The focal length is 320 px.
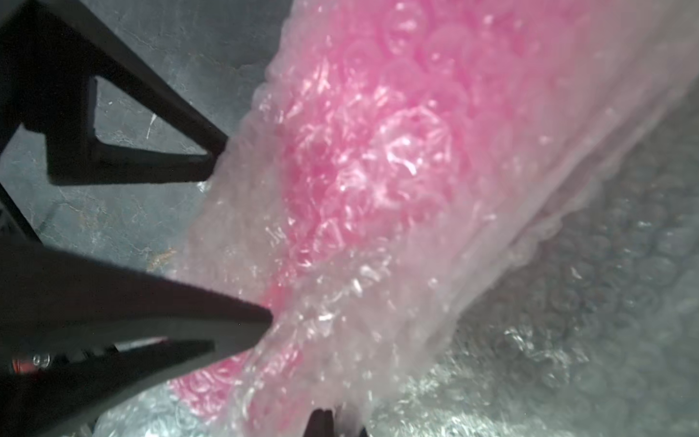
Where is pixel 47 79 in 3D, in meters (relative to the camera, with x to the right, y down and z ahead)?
(-0.104, -0.044, 0.109)

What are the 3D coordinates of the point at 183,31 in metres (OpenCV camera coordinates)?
(-0.125, -0.129, 0.244)

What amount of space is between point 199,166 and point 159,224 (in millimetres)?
124

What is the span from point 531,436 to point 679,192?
10.4 centimetres

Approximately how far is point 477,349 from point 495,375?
1.3 cm

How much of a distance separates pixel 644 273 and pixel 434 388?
96mm

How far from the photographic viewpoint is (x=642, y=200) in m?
0.129

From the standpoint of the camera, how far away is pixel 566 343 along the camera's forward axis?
0.132 m

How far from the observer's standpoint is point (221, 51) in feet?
0.742

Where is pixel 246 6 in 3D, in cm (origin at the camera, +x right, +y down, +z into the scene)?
(-6.9, -13.0, 22.1)

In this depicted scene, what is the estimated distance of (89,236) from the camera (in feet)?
0.885

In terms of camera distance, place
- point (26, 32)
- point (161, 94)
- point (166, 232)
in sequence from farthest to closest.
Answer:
1. point (166, 232)
2. point (161, 94)
3. point (26, 32)

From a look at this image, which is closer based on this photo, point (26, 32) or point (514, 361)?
point (26, 32)

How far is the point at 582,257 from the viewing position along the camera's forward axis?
5.39 inches

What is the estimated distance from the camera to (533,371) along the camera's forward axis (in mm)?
135

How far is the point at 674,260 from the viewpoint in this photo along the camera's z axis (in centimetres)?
12.3

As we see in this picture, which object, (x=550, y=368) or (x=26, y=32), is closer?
(x=26, y=32)

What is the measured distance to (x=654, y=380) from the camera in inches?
4.75

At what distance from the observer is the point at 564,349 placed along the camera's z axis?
0.132m

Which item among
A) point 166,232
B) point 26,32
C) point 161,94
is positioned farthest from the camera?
point 166,232

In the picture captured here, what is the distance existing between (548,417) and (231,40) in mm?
264

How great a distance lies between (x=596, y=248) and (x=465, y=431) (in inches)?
3.68

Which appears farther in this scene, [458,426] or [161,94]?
[458,426]
